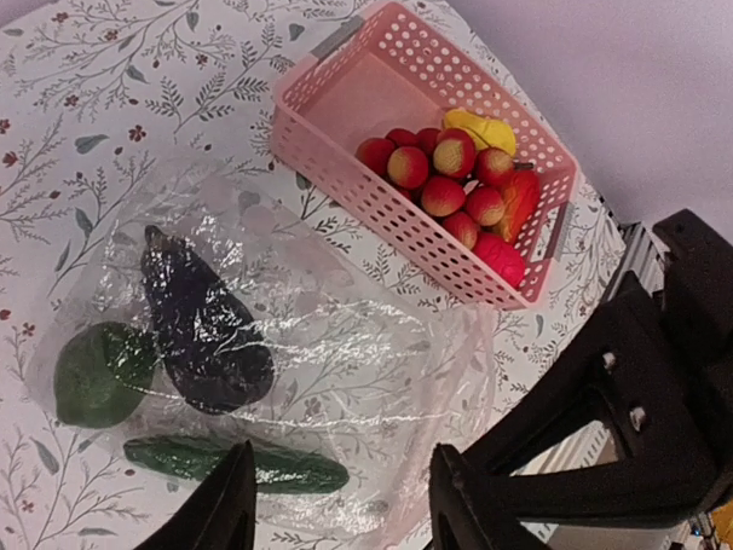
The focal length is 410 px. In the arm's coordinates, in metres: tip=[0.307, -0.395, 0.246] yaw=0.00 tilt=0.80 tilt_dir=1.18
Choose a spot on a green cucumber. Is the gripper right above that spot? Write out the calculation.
Green cucumber: pixel (286, 470)
Going straight down, the gripper lands at: (238, 401)
Gap right in the picture ≈ 0.037 m
Gap up in the picture ≈ -0.055 m
Picture right, in the arm's axes = (cos(yaw), sin(yaw)) = (cos(0.00), sin(0.00)) = (1.000, 0.000)
Picture up, in the arm's axes = (-sin(yaw), cos(yaw)) = (0.000, 1.000)
Move = gap right × picture right + gap up × picture up = 0.037 × (1.000, 0.000) + (-0.055) × (0.000, 1.000) = (0.037, -0.055) m
Target = tip + move = (0.307, -0.395) + (0.037, -0.055) = (0.344, -0.450) m
Distance to move = √(0.037² + (-0.055)²) = 0.066 m
Lined up (within 0.02 m)? 0.066 ≥ 0.02, so no
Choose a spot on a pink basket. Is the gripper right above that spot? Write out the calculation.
Pink basket: pixel (398, 75)
Going straight down, the gripper lands at: (238, 401)
Gap right in the picture ≈ 0.161 m
Gap up in the picture ≈ 0.352 m
Picture right, in the arm's axes = (cos(yaw), sin(yaw)) = (cos(0.00), sin(0.00)) = (1.000, 0.000)
Picture up, in the arm's axes = (-sin(yaw), cos(yaw)) = (0.000, 1.000)
Move = gap right × picture right + gap up × picture up = 0.161 × (1.000, 0.000) + 0.352 × (0.000, 1.000) = (0.161, 0.352) m
Target = tip + move = (0.307, -0.395) + (0.161, 0.352) = (0.468, -0.043) m
Distance to move = √(0.161² + 0.352²) = 0.387 m
Lined up (within 0.02 m)? 0.387 ≥ 0.02, so no
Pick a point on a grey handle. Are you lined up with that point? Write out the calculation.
Grey handle: pixel (355, 23)
Going straight down, the gripper lands at: (238, 401)
Gap right in the picture ≈ 0.072 m
Gap up in the picture ≈ 0.327 m
Picture right, in the arm's axes = (cos(yaw), sin(yaw)) = (cos(0.00), sin(0.00)) = (1.000, 0.000)
Picture up, in the arm's axes = (-sin(yaw), cos(yaw)) = (0.000, 1.000)
Move = gap right × picture right + gap up × picture up = 0.072 × (1.000, 0.000) + 0.327 × (0.000, 1.000) = (0.072, 0.327) m
Target = tip + move = (0.307, -0.395) + (0.072, 0.327) = (0.379, -0.068) m
Distance to move = √(0.072² + 0.327²) = 0.335 m
Lined up (within 0.02 m)? 0.335 ≥ 0.02, so no
